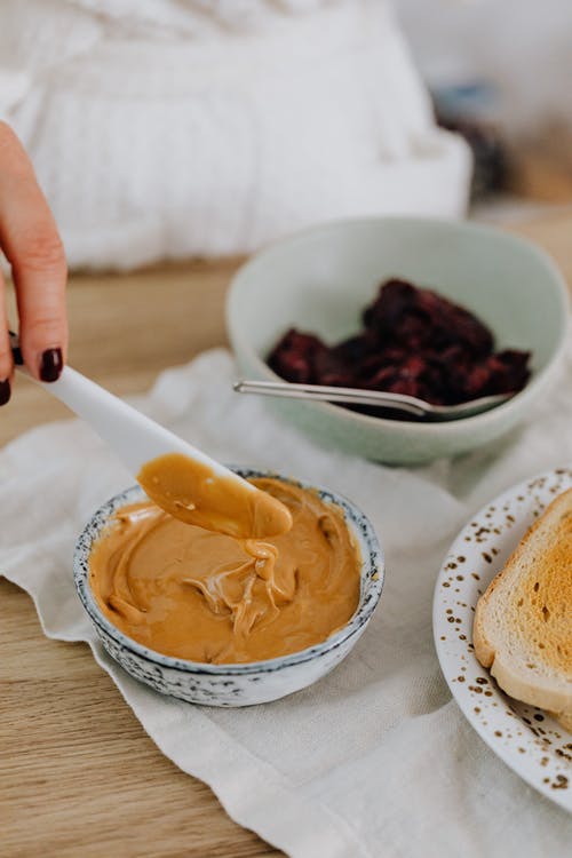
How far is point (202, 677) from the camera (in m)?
0.514
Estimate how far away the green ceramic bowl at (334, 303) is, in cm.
75.2
